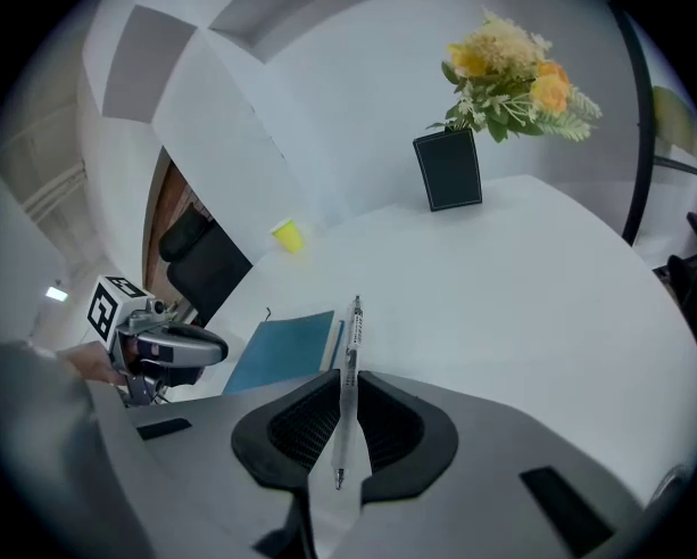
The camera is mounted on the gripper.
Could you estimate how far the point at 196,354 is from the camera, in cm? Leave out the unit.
14.3
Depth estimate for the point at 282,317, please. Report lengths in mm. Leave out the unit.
244
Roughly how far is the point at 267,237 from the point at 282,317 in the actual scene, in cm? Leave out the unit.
39.8
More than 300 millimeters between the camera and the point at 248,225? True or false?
True
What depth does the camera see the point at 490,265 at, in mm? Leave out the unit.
144
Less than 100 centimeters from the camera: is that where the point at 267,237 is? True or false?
True
